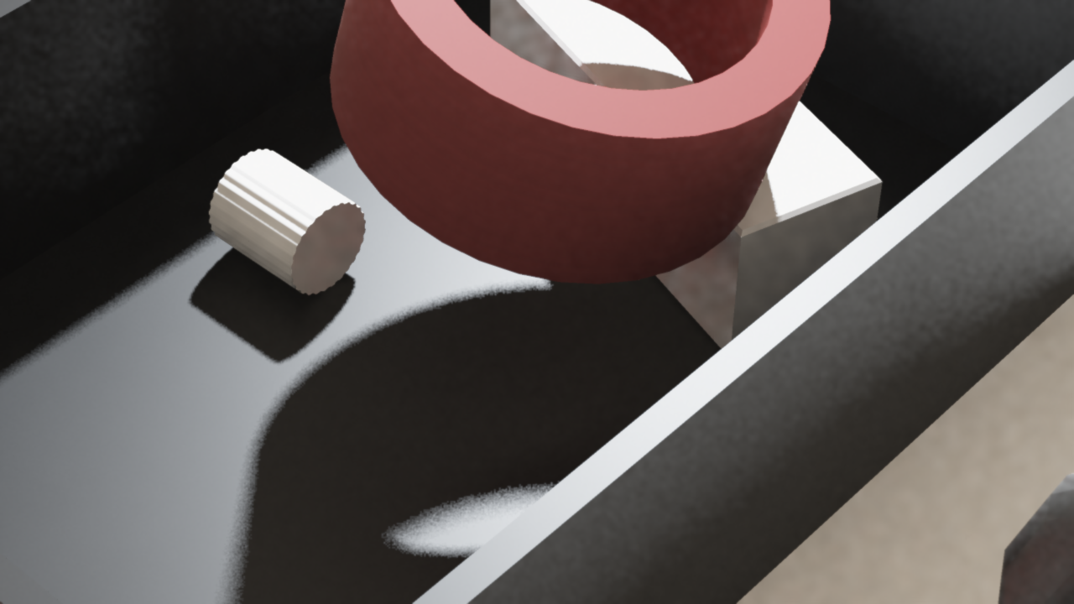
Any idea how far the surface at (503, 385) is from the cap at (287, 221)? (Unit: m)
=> 0.064 metres
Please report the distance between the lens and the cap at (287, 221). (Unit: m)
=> 0.576 metres
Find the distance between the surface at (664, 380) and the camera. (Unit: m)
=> 0.571 metres
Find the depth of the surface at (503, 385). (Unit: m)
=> 0.569 metres
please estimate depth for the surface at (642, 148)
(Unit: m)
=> 0.495 metres
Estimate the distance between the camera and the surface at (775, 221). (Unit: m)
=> 0.552 metres
